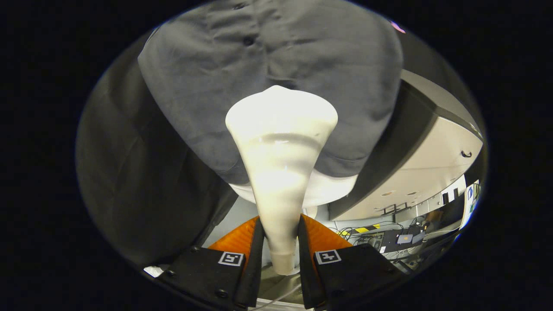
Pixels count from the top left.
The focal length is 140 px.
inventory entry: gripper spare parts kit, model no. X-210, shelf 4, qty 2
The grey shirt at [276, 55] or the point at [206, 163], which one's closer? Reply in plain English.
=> The nearer to the camera, of the point at [206, 163] and the grey shirt at [276, 55], is the grey shirt at [276, 55].
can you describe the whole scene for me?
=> it's a round fisheye view with black all around it, and a gripper at the bottom is holding a whitish tapered object with its wide end up. behind that is dark grey buttoned cloth, with darker fabric on the left. on the right there's a light-coloured surface and some cluttered equipment with a yellow and black striped bit.
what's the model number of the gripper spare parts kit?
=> the model number is X-210.
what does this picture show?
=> a gripper with orange and black fingers holds a pale, cone-shaped object in front of dark grey fabric with buttons.
